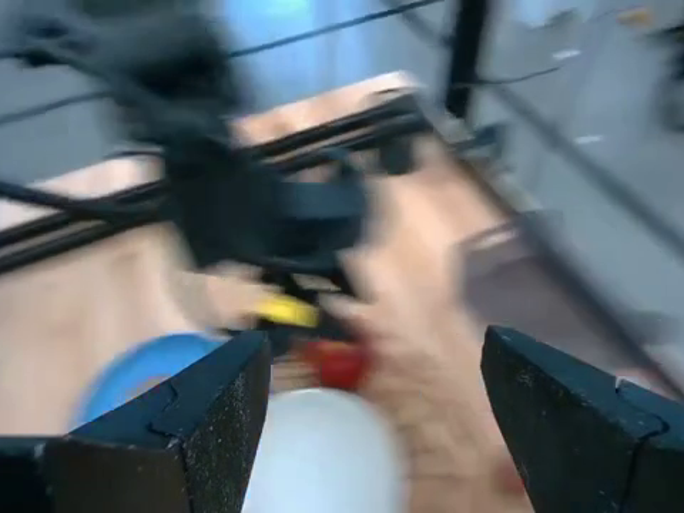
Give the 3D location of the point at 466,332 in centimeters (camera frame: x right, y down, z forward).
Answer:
(14.8, 9.1, 55.0)

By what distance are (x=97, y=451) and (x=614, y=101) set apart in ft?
8.84

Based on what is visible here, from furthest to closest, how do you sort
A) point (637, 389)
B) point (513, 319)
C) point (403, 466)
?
point (513, 319), point (403, 466), point (637, 389)

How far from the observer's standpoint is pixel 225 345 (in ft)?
0.30

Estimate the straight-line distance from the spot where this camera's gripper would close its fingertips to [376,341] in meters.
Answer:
0.44

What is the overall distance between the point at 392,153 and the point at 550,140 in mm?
1662

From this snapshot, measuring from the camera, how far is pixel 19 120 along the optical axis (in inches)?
93.92

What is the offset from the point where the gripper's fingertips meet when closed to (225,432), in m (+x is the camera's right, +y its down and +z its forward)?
(-0.028, 0.009, -0.035)

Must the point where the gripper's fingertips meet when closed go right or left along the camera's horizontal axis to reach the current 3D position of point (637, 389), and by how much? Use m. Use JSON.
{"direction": "right", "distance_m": 0.037}

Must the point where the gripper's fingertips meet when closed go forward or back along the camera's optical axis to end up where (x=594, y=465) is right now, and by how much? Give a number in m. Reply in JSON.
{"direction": "back", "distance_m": 0.040}

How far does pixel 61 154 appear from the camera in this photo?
86.05 inches

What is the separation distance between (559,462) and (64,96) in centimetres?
299.0

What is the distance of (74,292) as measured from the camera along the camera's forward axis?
0.62 meters

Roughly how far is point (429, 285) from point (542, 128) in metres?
1.86

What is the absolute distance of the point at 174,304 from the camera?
0.60 meters

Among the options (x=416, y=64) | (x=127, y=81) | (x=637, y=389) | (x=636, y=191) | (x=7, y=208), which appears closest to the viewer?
(x=637, y=389)

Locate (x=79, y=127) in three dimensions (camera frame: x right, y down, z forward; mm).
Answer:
(-1325, -650, 2309)

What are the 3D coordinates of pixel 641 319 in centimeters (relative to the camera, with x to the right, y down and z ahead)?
(32.3, 6.8, 49.7)

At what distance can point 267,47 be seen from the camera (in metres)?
2.73

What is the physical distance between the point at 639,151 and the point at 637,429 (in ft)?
7.75

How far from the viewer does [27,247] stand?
0.67 m

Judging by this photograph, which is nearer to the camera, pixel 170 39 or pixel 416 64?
pixel 170 39

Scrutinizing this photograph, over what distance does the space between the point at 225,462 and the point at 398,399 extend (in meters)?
0.44

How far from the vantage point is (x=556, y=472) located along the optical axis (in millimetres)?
79

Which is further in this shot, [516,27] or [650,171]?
[516,27]

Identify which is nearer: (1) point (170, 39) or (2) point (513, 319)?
(1) point (170, 39)

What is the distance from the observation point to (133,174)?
764 mm
